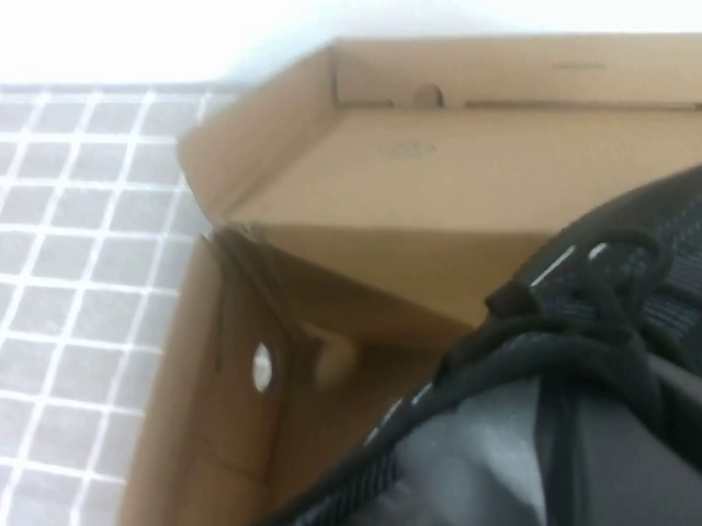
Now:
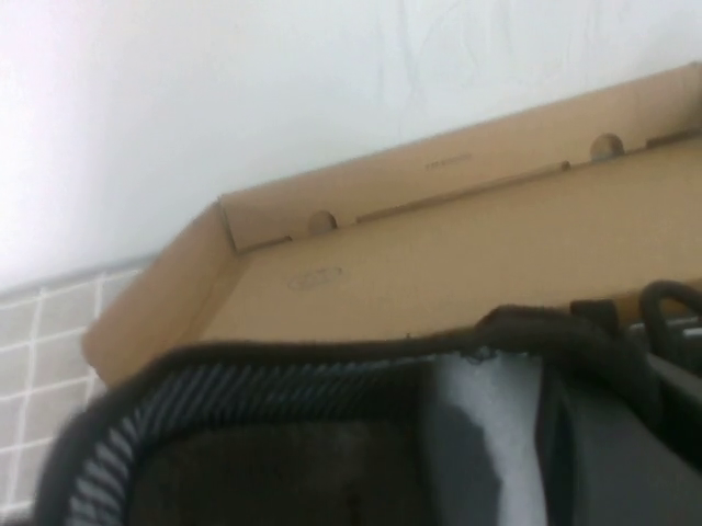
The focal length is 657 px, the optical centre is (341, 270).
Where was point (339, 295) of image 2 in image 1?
[423, 171]
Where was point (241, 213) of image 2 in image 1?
[353, 65]
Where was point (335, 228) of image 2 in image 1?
[440, 106]
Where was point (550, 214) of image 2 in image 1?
[663, 148]
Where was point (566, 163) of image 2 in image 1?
[699, 105]
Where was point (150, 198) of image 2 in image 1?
[270, 28]
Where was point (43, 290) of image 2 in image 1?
[150, 92]
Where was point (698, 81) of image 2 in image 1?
out of view
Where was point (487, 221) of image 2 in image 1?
[596, 139]
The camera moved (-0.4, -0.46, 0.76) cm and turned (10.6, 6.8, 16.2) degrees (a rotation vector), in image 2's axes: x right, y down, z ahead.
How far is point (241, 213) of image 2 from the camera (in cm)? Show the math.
In image 1: (353, 65)
Lens distortion: small
Corrected for the turn = (353, 65) rotated by (-10.6, -6.8, -16.2) degrees = (237, 205)
Parallax in y = 205 - 213 = -8 px, too small to triangulate
Estimated depth ≈ 42.3 cm
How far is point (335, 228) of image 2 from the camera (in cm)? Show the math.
In image 1: (440, 106)
Lens distortion: small
Corrected for the turn = (440, 106) rotated by (-10.6, -6.8, -16.2) degrees = (329, 221)
Parallax in y = 221 - 228 = -7 px, too small to triangulate
Estimated depth ≈ 41.8 cm
